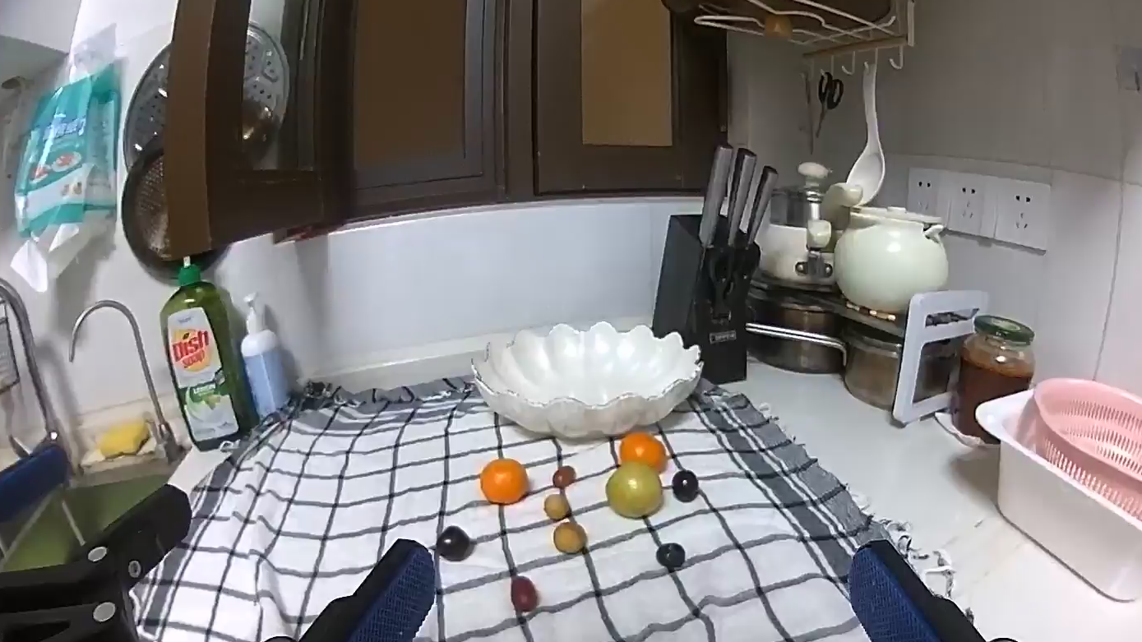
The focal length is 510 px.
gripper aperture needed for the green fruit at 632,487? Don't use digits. Five centimetres.
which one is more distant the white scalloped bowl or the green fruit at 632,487 The white scalloped bowl.
